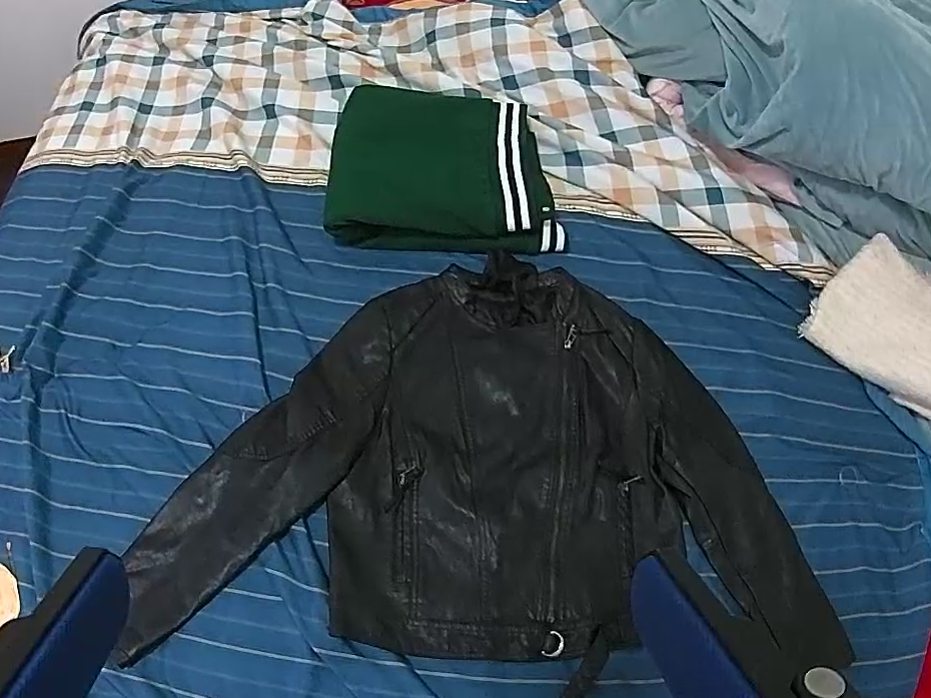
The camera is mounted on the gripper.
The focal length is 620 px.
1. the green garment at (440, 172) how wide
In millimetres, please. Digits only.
285
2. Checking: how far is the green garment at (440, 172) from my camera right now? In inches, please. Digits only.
30.1
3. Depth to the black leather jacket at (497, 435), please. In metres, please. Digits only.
0.649
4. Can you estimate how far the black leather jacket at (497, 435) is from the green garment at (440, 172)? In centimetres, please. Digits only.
34.7
